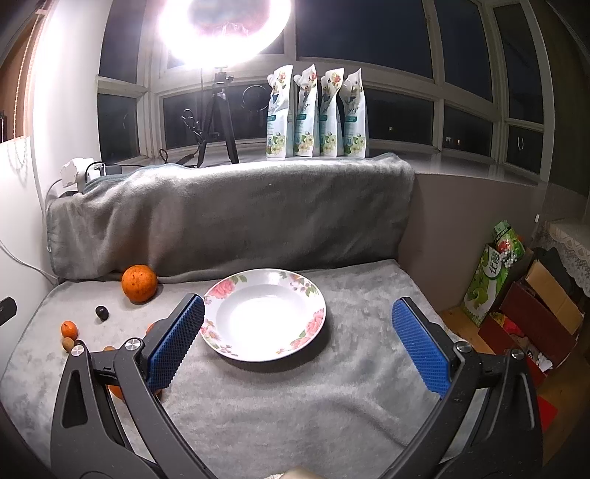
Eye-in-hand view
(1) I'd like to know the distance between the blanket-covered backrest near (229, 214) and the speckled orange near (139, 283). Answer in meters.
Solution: 0.202 metres.
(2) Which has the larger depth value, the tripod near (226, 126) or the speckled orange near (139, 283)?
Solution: The tripod.
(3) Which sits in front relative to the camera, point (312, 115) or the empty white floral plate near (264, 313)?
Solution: The empty white floral plate near (264, 313).
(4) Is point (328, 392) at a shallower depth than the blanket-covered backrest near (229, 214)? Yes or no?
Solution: Yes.
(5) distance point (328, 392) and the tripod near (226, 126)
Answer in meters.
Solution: 0.459 metres.
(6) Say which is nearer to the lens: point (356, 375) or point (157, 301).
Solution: Point (356, 375).
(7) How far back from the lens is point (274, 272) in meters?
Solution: 0.370 metres.
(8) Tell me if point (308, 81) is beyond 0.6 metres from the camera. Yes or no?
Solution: No.
